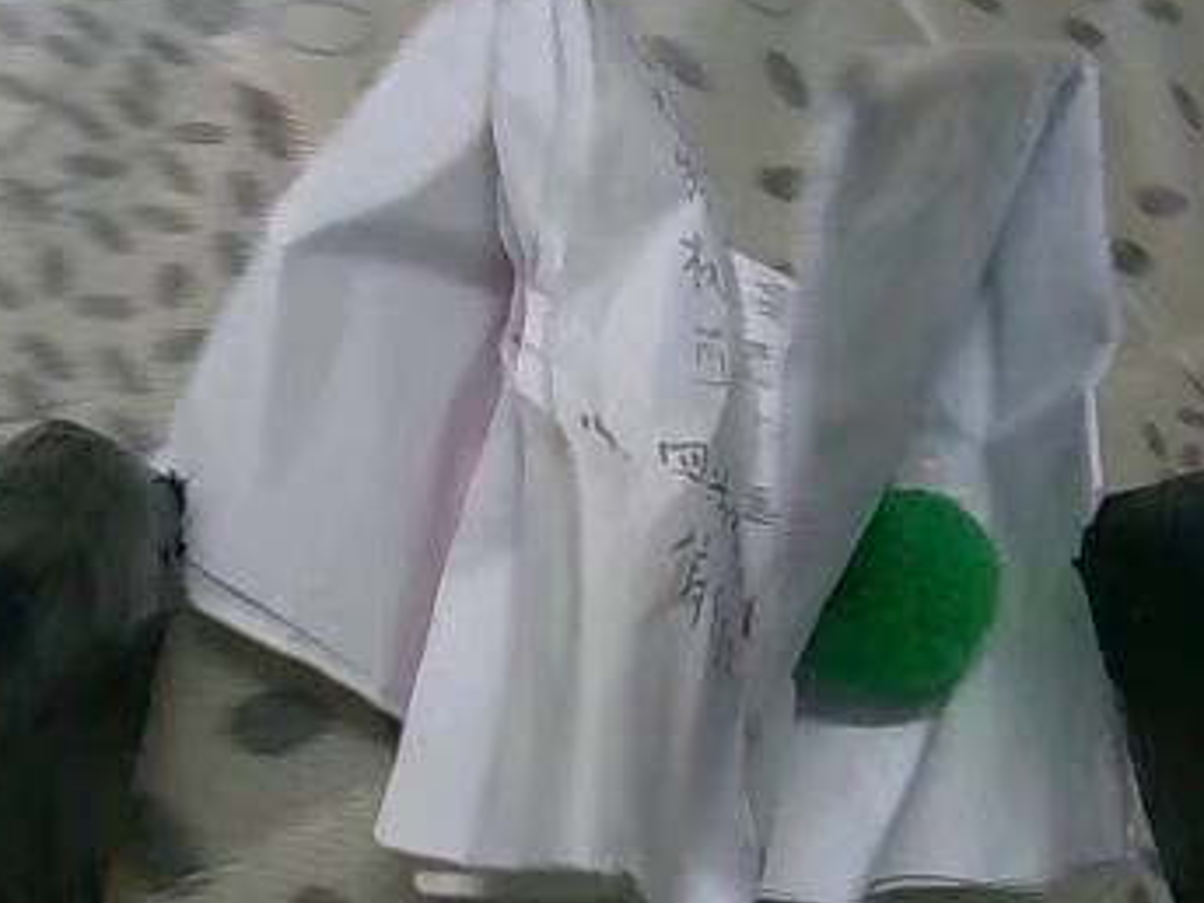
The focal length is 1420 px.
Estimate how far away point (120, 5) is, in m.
0.135
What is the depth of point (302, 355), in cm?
11.1
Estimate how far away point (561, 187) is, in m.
0.111
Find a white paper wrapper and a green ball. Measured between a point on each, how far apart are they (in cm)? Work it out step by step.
White paper wrapper: pixel (537, 463), depth ≈ 10.3 cm
Green ball: pixel (904, 628), depth ≈ 11.1 cm
Difference in the image plane ≈ 3.2 cm
Depth difference = 11.1 − 10.3 = 0.8 cm
Distance = √(difference in the image plane² + depth difference²) = √(3.2² + 0.8²) = 3.3 cm
